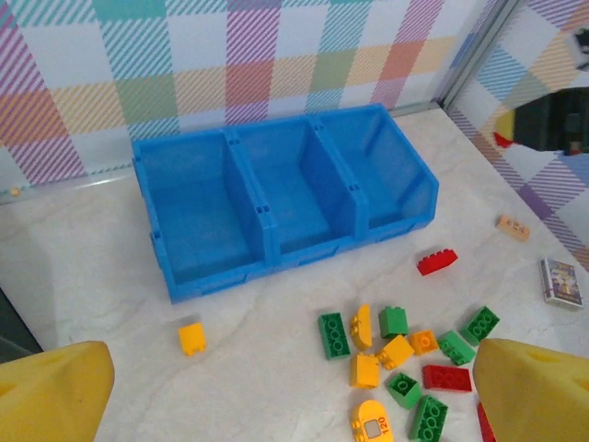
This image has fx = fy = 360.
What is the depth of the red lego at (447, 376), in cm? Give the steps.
Physical size ≈ 3.2 cm
Edges: (446, 390), (448, 367)
Size in the image = √((448 - 446)² + (390 - 367)²) = 23 px
Distance = focal length × physical size / size in the image = 360 × 3.2 / 23 = 50.1 cm
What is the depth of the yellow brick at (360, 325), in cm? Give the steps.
Physical size ≈ 6.1 cm
Edges: (359, 308), (362, 350)
Size in the image = √((362 - 359)² + (350 - 308)²) = 42 px
Distance = focal length × physical size / size in the image = 360 × 6.1 / 42 = 52.3 cm
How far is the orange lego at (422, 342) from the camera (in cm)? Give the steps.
Physical size ≈ 3.8 cm
Edges: (412, 347), (434, 337)
Size in the image = √((434 - 412)² + (347 - 337)²) = 24 px
Distance = focal length × physical size / size in the image = 360 × 3.8 / 24 = 57.0 cm
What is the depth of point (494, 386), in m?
0.085
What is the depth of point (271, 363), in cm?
51.4
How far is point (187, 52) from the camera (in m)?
0.548
